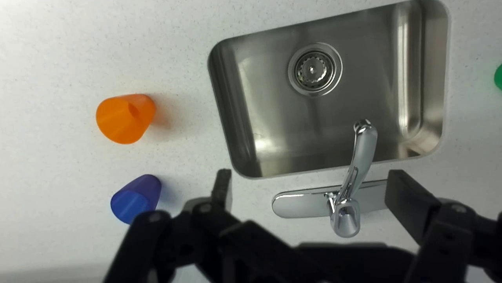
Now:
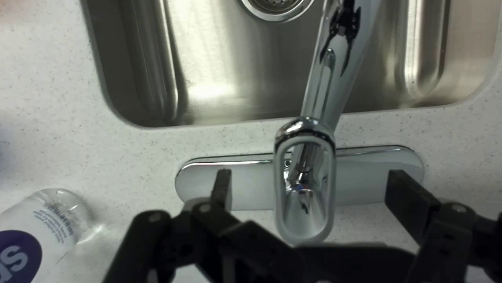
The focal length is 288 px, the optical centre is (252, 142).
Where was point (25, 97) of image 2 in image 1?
[191, 169]
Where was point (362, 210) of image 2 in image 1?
[376, 213]
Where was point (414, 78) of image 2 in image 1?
[405, 126]
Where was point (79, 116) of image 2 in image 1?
hidden
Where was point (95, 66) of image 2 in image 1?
[228, 152]
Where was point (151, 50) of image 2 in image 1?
[240, 122]
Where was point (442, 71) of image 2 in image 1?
[422, 123]
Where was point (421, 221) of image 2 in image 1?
on the gripper
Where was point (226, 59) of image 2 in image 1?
[285, 121]
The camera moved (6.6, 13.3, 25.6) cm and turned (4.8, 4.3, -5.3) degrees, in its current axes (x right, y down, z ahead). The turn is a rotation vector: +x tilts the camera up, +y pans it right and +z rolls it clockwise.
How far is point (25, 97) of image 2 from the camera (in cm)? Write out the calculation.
Same point in image 1: (191, 169)
Lens distortion: small
Corrected for the turn = (191, 169) rotated by (-4.8, -4.3, 5.3) degrees = (164, 187)
Shift in x = 164 - 25 = 139 px
Pixels from centre = 164 - 252 = -88 px
Depth = (focal length * move right - pixels from centre * move ahead) / shift = (288 * 6.6 - (-88) * 25.6) / 139 = (1900.8 - (-2252.8)) / 139 = 4153.6 / 139 = 29.9 cm
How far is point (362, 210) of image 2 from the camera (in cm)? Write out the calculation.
Same point in image 1: (376, 213)
Lens distortion: small
Corrected for the turn = (376, 213) rotated by (-4.8, -4.3, 5.3) degrees = (346, 247)
Shift in y = 247 - 210 = 37 px
Pixels from centre = 247 - 142 = 105 px
Depth = (focal length * move down - pixels from centre * move ahead) / shift = (288 * 13.3 - 105 * 25.6) / 37 = (3830.4 - 2688) / 37 = 1142.4 / 37 = 30.9 cm
